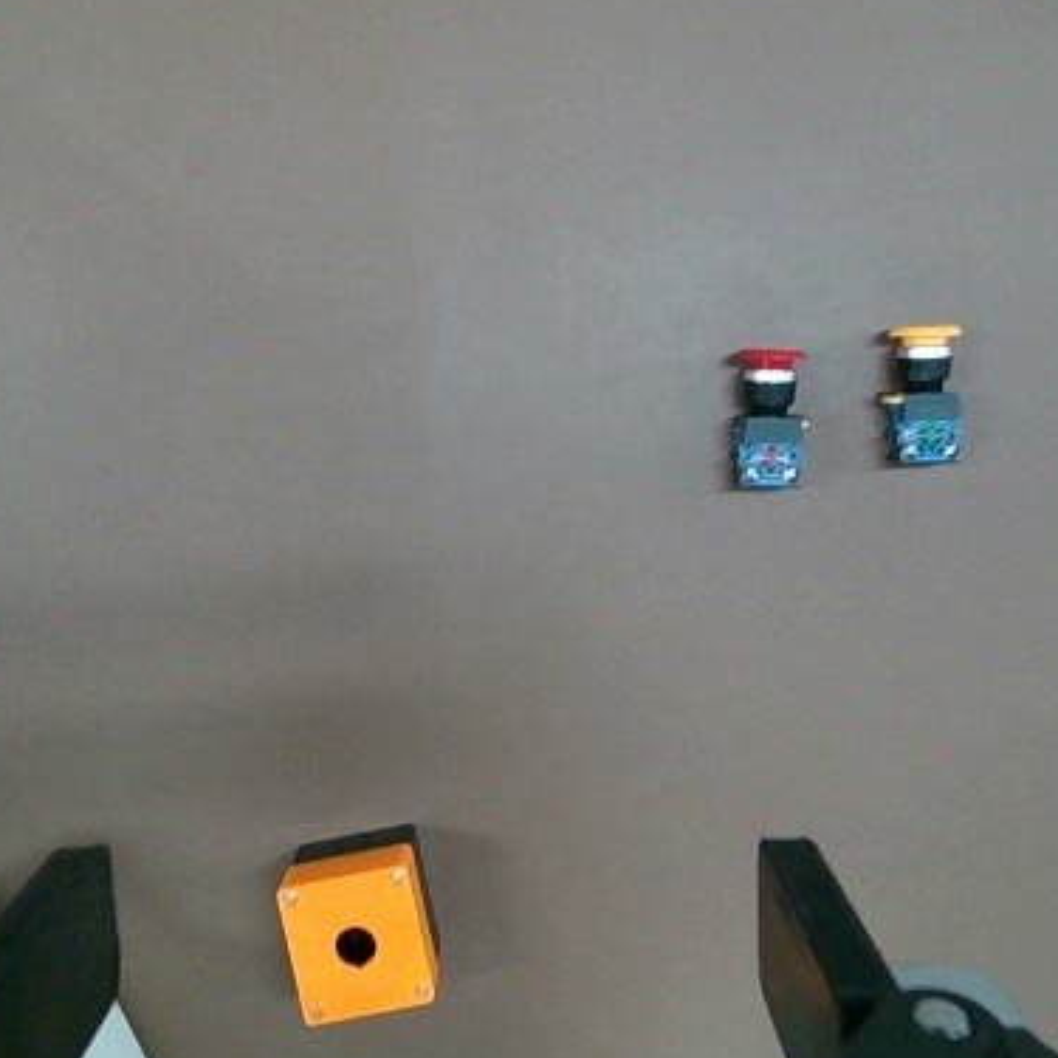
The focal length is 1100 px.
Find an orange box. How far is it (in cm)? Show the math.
Pixel: (354, 904)
Opposite edges: (285, 941), (429, 911)
Span in the image = sqrt((429 - 285)^2 + (941 - 911)^2) = 147 px
Physical span ≈ 7.8 cm
Distance = focal length * physical span / span in the image = 1100 * 7.8 / 147 = 58.4 cm
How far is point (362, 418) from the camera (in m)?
0.628
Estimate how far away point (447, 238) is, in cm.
62.3
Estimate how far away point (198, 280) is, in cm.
62.4
